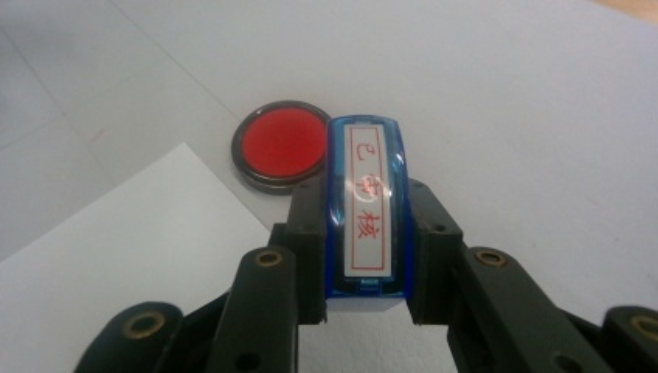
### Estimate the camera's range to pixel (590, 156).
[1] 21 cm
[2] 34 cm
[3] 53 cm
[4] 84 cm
1

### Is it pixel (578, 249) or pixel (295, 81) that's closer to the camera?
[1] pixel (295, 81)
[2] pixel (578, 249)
2

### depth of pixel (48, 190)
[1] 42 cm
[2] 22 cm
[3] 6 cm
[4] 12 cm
2

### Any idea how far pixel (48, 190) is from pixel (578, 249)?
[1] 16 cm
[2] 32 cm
2

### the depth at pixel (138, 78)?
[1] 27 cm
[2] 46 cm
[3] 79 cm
1

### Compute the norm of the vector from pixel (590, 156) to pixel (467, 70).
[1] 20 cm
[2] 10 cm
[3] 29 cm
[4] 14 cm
2

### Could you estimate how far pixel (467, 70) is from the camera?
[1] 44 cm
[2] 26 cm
2

